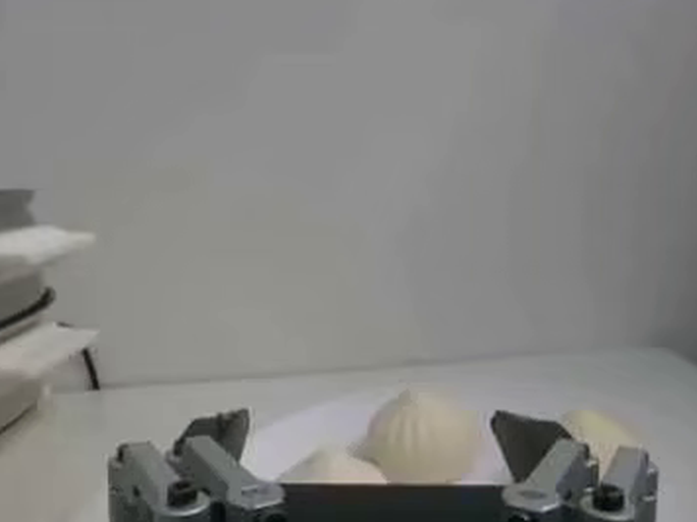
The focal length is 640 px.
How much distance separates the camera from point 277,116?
619mm

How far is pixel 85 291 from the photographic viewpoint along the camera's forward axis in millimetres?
646

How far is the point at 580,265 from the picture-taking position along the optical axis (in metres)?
0.651

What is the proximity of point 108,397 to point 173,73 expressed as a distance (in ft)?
1.077

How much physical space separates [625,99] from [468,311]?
0.253 meters

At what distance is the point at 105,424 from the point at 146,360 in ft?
0.305

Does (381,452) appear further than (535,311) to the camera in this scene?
No

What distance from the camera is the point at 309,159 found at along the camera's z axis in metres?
0.614

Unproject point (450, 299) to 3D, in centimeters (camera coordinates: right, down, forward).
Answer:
(10.4, 3.9, 65.5)

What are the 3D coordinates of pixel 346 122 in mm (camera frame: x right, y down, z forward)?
(-2, -130, 608)

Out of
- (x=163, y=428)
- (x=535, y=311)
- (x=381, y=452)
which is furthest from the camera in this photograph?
(x=535, y=311)

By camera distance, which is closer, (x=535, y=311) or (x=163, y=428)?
(x=163, y=428)

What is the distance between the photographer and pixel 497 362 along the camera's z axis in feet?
2.218

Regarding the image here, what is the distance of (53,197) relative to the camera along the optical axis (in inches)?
24.47

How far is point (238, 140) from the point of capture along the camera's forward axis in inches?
24.45

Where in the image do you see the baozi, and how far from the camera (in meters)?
(421, 434), 0.411 meters

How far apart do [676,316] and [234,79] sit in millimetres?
508

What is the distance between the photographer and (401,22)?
58.5 centimetres
